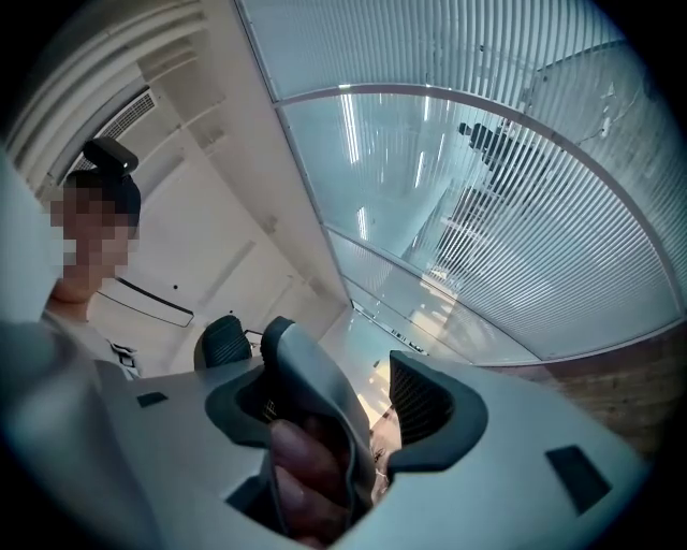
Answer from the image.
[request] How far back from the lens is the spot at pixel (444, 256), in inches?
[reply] 34.8 in
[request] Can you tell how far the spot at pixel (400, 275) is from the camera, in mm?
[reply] 1442 mm
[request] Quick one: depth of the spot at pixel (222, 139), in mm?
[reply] 1266 mm
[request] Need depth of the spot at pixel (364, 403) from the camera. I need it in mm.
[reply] 3325 mm
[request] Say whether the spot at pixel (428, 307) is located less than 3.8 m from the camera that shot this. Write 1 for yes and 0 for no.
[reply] 1
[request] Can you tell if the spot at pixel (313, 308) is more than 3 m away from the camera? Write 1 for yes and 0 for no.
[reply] 1
